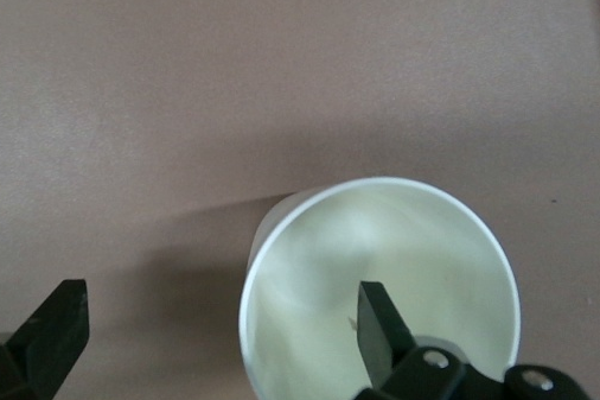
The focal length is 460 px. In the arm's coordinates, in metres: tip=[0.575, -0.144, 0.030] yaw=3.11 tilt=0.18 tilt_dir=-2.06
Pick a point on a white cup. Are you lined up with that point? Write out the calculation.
White cup: pixel (396, 232)
Where the gripper would land: (221, 281)
Gap right in the picture ≈ 0.072 m
Gap up in the picture ≈ 0.021 m
Picture right, in the arm's axes = (cos(yaw), sin(yaw)) = (cos(3.11), sin(3.11)) = (-1.000, 0.032)
Picture up, in the arm's axes = (-sin(yaw), cos(yaw)) = (-0.032, -1.000)
Move = gap right · picture right + gap up · picture up = 0.072 · (-1.000, 0.032) + 0.021 · (-0.032, -1.000) = (-0.073, -0.019) m
New position = tip + move = (0.575, -0.144) + (-0.073, -0.019) = (0.502, -0.163) m
Length of the move = √((-0.073)² + (-0.019)²) = 0.075 m
Lined up (within 0.02 m)? 0.075 ≥ 0.02, so no
